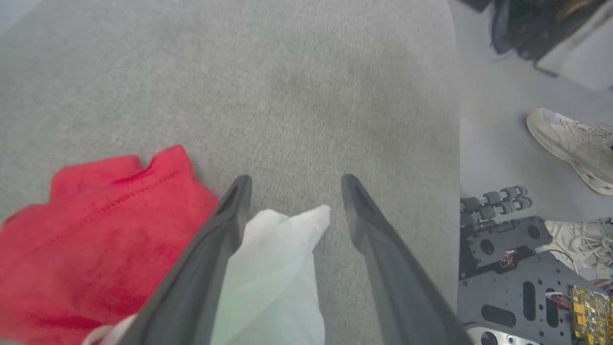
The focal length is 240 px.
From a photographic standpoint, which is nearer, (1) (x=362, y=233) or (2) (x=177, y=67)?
(1) (x=362, y=233)

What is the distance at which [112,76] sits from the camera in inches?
7.65

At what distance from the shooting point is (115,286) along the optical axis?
0.341ft

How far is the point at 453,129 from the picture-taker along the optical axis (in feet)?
0.732

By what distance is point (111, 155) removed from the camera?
0.540ft

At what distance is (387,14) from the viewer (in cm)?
26.9

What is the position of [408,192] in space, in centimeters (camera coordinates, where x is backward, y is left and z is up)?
(-18.9, -8.4, -2.4)

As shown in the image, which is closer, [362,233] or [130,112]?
[362,233]

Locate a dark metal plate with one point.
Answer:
[508,286]

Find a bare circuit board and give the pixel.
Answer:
(591, 306)

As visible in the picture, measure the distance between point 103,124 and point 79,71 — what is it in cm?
7.0

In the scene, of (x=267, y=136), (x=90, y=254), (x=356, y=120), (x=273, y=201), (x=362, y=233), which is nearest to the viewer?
(x=362, y=233)

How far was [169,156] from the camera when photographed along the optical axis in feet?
0.434

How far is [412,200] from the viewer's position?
18.7cm

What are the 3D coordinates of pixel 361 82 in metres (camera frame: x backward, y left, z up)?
(-0.224, -0.054, 0.077)

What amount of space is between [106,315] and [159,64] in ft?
0.628

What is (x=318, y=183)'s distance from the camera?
17.6 centimetres

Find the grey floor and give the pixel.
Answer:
[493,144]

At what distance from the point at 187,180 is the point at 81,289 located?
6.6 centimetres

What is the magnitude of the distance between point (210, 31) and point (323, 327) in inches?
10.39
